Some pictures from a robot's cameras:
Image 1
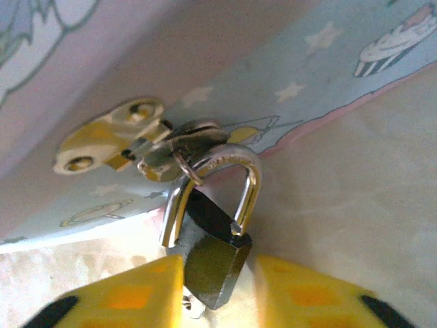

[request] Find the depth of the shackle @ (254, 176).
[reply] I'd say 73 mm.
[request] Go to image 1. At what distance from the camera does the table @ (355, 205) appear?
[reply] 82 mm or so.
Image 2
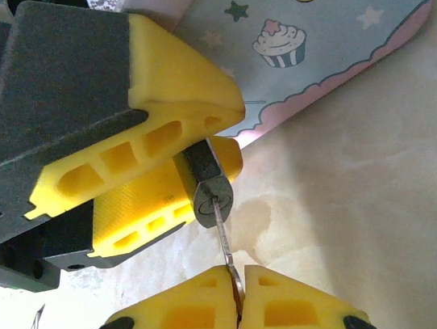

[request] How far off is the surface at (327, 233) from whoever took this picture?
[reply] Close to 104 mm.
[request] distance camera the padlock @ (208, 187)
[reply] 92 mm, roughly.
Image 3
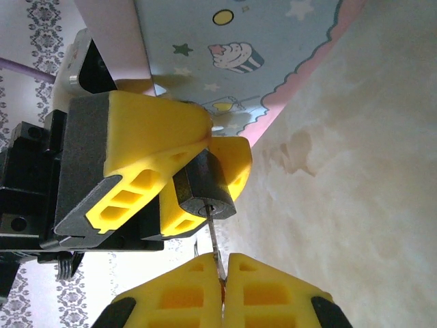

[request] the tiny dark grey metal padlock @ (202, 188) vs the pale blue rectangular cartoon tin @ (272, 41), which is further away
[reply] The tiny dark grey metal padlock is deeper.
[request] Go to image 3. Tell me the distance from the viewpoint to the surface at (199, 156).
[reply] The surface at (199, 156) sits about 107 mm away.
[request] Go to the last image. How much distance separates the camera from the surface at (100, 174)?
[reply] That's 91 mm.
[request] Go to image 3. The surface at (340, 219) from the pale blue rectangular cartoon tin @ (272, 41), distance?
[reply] ~91 mm
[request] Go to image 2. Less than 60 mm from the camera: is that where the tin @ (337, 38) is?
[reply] no
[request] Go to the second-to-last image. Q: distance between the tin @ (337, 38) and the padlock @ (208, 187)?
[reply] About 62 mm, straight-line.
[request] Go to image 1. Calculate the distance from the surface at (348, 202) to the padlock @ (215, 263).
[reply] I'd say 45 mm.
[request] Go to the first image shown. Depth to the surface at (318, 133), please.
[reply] It's roughly 89 mm from the lens.
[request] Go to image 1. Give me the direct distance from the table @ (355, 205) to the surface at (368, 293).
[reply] Roughly 26 mm in a straight line.
